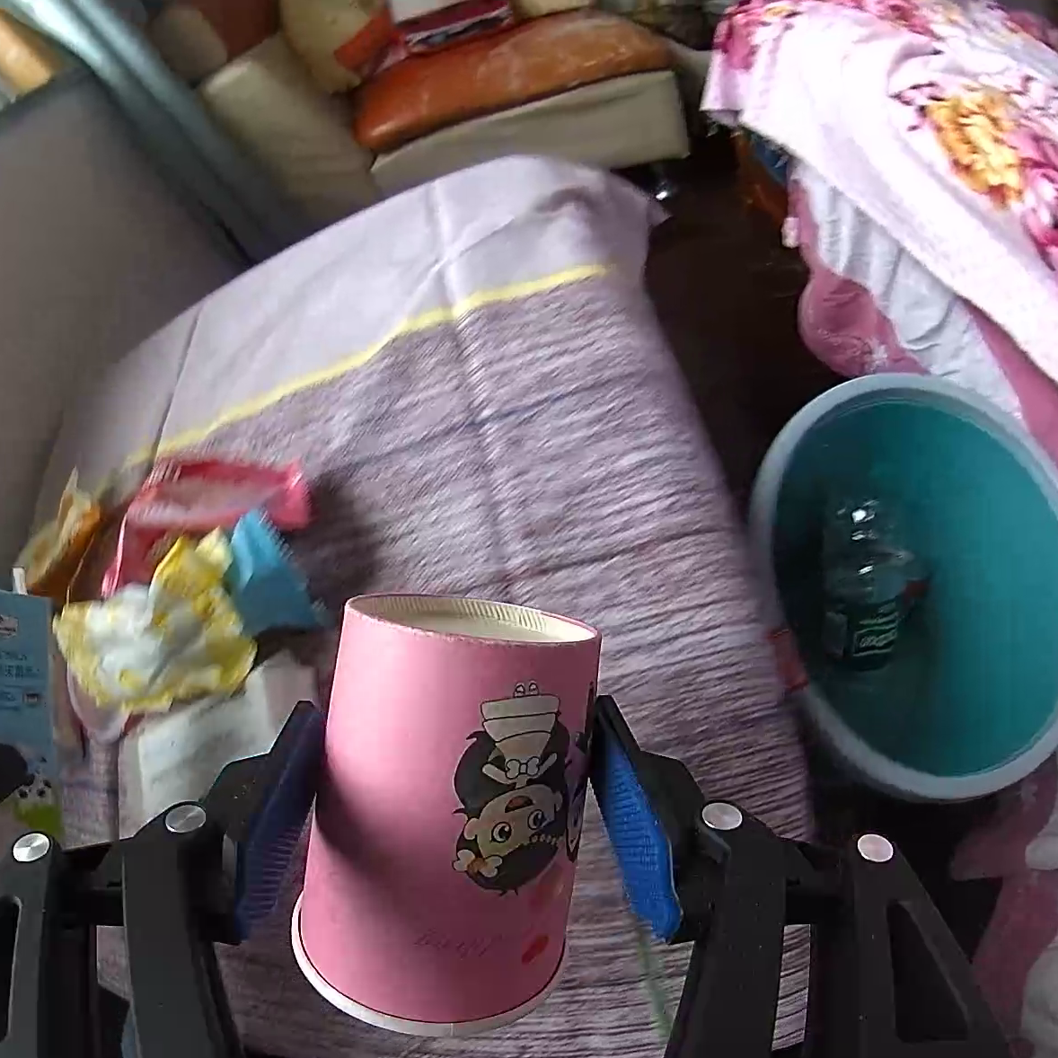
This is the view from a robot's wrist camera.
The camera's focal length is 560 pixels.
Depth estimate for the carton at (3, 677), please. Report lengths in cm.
15.4cm.
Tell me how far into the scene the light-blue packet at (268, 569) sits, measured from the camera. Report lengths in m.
0.221m.
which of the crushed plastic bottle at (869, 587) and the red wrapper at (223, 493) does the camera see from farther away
The crushed plastic bottle.
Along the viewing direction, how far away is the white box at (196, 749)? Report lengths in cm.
22.5cm.
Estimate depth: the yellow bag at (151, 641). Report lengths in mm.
229mm.
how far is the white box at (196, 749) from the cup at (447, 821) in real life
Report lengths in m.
0.186m.
